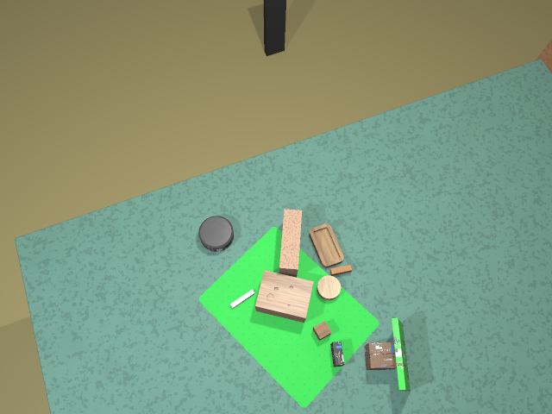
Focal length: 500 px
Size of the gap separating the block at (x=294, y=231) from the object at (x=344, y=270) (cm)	8.0 cm
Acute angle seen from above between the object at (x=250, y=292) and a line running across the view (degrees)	34 deg
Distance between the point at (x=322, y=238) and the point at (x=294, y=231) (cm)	10.8 cm
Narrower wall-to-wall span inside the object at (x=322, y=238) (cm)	3.9 cm
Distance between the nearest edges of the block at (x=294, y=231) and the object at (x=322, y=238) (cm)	2.5 cm
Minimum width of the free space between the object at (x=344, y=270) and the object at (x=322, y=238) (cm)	0.8 cm
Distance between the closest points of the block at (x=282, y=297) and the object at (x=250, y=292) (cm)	1.2 cm
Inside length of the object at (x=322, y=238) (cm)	8.6 cm
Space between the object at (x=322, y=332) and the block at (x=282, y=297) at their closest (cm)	2.4 cm
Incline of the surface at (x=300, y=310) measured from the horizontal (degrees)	0 deg
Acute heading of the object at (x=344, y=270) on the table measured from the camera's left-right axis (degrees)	12 deg
